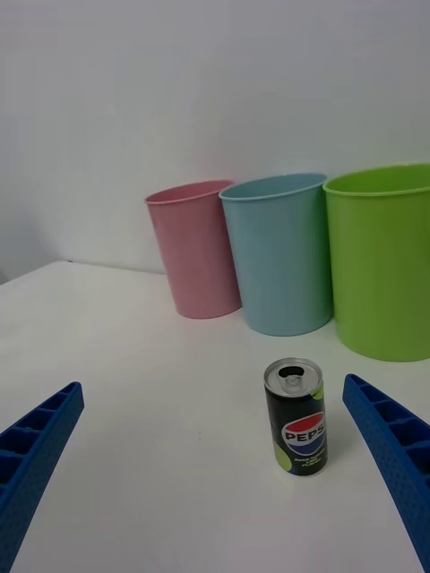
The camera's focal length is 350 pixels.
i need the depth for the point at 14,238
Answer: 1.321 m
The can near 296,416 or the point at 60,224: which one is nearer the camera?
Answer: the can near 296,416
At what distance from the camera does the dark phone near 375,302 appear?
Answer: I don't see a dark phone.
